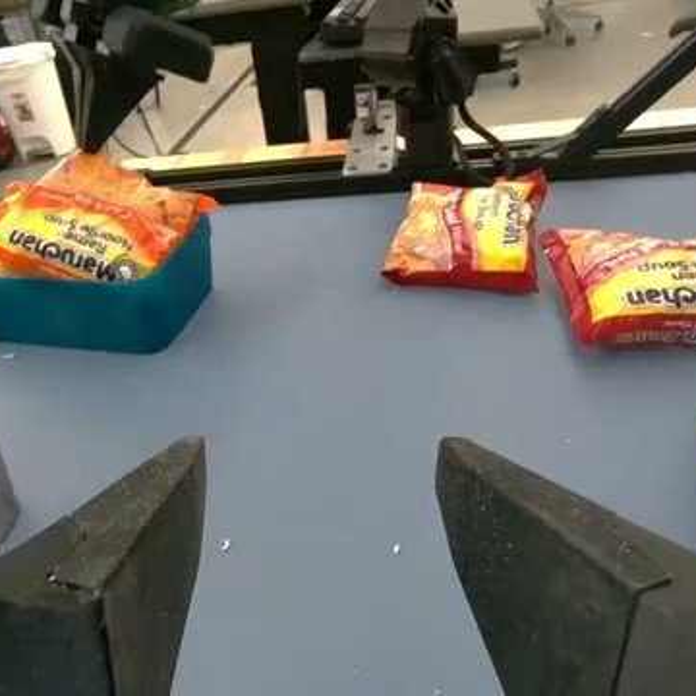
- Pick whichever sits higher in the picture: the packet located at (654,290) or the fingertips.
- The packet located at (654,290).
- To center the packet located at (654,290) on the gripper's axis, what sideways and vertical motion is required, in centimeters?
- Right by 21.9 centimeters and down by 3.5 centimeters.
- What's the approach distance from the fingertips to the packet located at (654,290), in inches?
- 10.4 inches.
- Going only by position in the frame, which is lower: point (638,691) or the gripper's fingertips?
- Point (638,691).
